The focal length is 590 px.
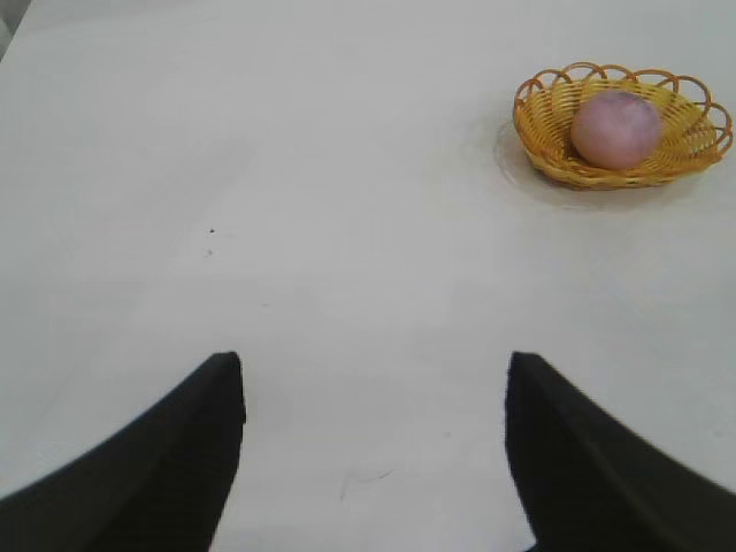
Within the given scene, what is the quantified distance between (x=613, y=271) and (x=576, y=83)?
0.17 meters

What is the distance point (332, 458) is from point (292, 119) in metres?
0.25

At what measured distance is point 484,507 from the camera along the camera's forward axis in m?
0.28

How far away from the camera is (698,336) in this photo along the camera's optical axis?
34.2 cm

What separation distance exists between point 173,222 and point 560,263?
240mm

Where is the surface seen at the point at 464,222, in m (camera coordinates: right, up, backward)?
(0.057, 0.025, -0.382)

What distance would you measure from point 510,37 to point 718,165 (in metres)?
0.20

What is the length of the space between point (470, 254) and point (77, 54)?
13.61 inches

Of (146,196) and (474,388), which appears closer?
(474,388)

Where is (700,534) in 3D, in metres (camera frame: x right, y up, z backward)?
(0.035, -0.029, -0.064)

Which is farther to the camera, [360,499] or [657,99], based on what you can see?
[657,99]

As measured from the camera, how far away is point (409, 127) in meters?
0.44

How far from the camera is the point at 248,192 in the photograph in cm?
38.7

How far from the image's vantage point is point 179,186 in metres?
0.39

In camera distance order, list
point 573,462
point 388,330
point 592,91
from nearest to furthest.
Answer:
point 573,462
point 388,330
point 592,91

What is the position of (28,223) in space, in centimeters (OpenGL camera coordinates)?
(-20.9, 2.2, -36.0)

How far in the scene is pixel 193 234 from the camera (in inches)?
14.31

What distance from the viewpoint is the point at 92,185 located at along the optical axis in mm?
382

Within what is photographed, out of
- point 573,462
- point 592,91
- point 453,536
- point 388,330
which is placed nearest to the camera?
point 573,462

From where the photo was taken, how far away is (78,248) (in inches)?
13.82

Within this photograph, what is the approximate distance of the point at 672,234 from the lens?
0.39 metres

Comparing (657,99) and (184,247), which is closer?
(184,247)

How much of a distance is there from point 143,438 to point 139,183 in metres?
0.33
